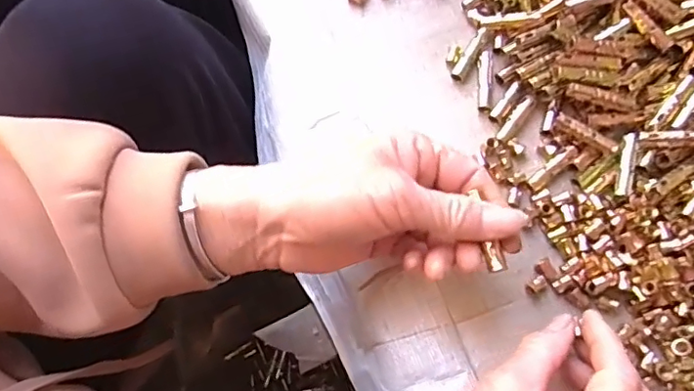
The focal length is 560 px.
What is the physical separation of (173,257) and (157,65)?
137 millimetres

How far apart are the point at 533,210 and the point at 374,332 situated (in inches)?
4.70

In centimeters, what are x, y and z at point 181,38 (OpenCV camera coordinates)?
(-10.3, -9.7, 34.9)

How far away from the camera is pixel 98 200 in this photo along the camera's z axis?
0.268 metres

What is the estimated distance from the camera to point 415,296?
1.072 ft

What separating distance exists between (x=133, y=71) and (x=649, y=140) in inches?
12.29

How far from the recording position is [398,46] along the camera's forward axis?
37.4 centimetres

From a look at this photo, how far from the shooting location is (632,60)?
34.9 cm

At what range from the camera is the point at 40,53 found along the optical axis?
0.326 m

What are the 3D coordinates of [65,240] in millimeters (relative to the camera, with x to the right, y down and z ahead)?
(-130, 21, 259)

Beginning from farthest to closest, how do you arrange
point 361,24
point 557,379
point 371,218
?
1. point 361,24
2. point 557,379
3. point 371,218

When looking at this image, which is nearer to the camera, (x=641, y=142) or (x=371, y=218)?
(x=371, y=218)

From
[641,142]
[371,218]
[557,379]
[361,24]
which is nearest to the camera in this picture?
[371,218]

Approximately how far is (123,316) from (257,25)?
204 millimetres

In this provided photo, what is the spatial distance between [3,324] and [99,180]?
0.113m

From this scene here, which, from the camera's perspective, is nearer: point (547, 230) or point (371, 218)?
point (371, 218)

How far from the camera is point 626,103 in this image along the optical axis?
0.334 m

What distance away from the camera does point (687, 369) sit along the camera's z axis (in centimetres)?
30.0

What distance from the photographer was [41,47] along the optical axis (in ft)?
1.067

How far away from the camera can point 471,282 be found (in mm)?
331

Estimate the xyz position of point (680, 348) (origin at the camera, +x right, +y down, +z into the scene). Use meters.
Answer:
(0.181, 0.083, 0.305)

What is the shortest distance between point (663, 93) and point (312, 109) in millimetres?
215

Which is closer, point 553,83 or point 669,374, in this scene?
point 669,374
